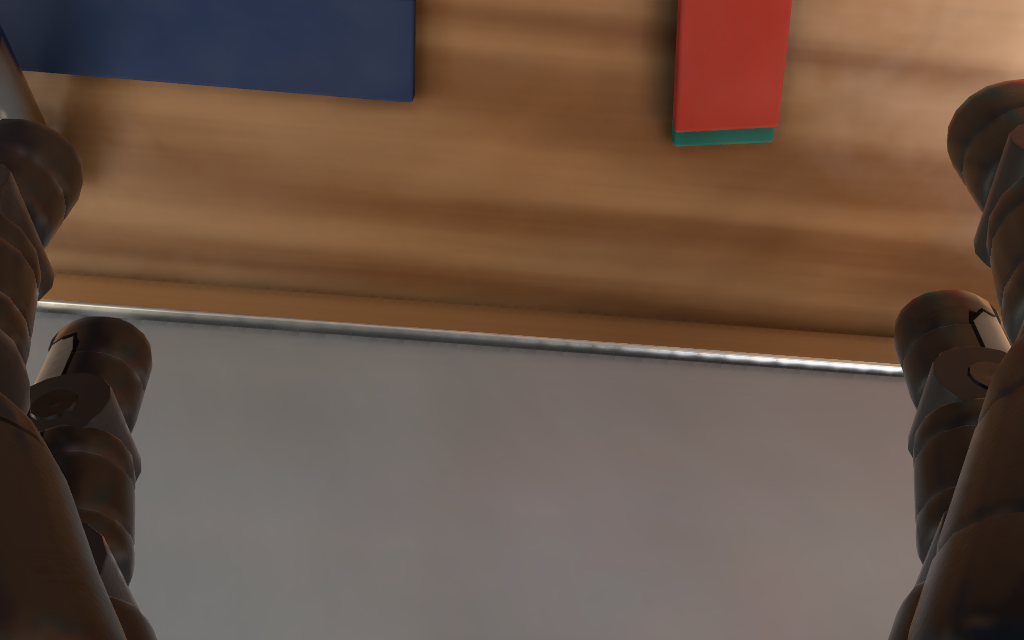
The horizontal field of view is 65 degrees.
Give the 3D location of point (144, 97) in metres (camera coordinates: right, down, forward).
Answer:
(-0.187, -0.113, 0.413)

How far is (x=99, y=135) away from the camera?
0.42 m

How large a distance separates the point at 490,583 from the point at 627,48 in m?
0.26

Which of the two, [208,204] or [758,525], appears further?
[208,204]

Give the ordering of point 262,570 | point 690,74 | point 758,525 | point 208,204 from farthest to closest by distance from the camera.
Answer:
point 208,204 → point 690,74 → point 758,525 → point 262,570

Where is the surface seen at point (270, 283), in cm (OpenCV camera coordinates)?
(-14.0, -2.1, 47.1)

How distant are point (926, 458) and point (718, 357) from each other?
0.35 metres

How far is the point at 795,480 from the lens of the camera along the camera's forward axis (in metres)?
0.38

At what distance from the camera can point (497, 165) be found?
42.8cm

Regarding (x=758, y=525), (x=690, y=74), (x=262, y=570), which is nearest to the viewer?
(x=262, y=570)

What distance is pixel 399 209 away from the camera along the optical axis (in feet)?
1.46

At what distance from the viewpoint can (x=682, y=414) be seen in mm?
416

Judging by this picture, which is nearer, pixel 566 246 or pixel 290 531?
pixel 290 531

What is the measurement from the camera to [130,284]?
465 mm

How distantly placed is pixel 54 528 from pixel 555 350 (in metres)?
0.40

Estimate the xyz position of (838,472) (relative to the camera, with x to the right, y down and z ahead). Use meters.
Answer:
(0.156, 0.073, 0.388)

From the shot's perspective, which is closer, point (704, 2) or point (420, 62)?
point (704, 2)

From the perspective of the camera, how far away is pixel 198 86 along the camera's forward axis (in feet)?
1.34

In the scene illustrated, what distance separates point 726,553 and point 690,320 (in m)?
0.17

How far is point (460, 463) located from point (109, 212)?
0.25m

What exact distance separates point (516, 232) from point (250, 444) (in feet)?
0.59

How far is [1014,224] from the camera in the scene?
0.302 feet

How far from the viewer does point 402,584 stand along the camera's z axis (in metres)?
0.31
